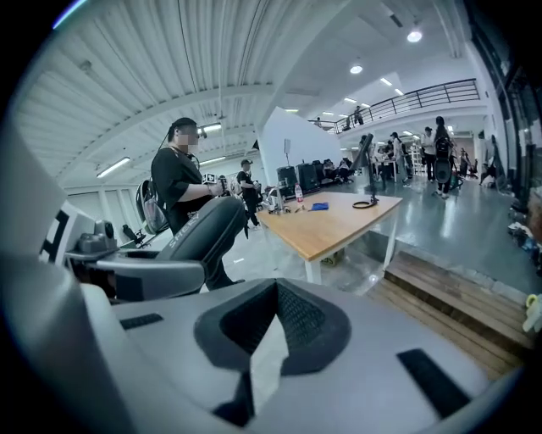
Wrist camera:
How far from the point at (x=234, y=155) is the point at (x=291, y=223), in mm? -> Roughly 4954 millimeters.
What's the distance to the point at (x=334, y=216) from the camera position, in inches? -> It's 32.3 inches away.
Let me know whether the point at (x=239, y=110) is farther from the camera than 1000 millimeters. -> Yes
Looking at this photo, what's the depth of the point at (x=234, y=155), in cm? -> I'd say 480.4 centimeters.
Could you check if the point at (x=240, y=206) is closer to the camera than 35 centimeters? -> Yes
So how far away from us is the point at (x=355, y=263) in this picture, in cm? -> Somewhere near 131.5 centimeters.
